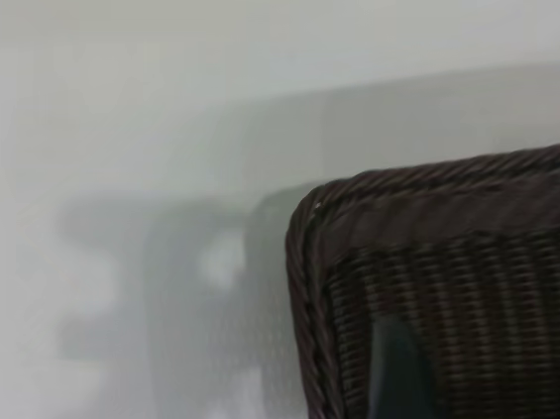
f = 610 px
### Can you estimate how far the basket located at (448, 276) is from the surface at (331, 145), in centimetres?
Approximately 11.6 cm

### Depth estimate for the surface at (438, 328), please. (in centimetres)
Approximately 38.6 cm

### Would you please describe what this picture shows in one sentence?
The picture shows a close, slightly blurry view of the corner of a dark brown woven item with a braided edge, against a pale surface with soft grey shadows.

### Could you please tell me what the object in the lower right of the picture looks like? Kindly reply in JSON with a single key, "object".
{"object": "dark brown woven item with a braided edge, possibly a basket"}

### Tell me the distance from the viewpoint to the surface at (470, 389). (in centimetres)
Approximately 38.6 cm

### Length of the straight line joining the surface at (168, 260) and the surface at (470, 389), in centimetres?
Approximately 20.8 cm

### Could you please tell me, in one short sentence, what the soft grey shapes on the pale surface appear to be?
They appear to be shadows.

